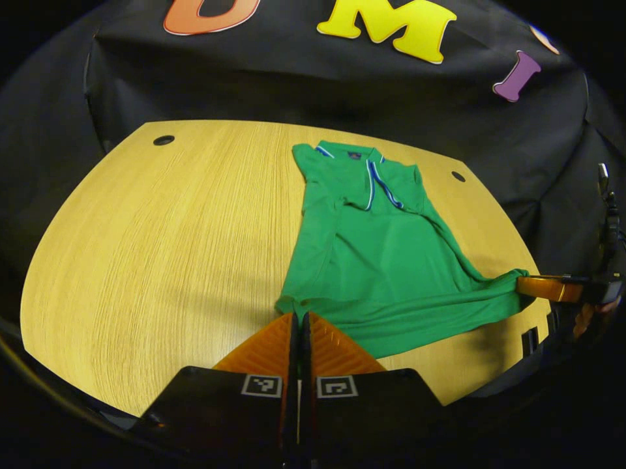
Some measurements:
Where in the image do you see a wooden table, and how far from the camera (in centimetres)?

<157, 260>, 20.1 cm

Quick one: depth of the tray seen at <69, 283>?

I can't spot any tray.

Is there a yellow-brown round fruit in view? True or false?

False.

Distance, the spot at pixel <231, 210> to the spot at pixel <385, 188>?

About 28.3 cm.

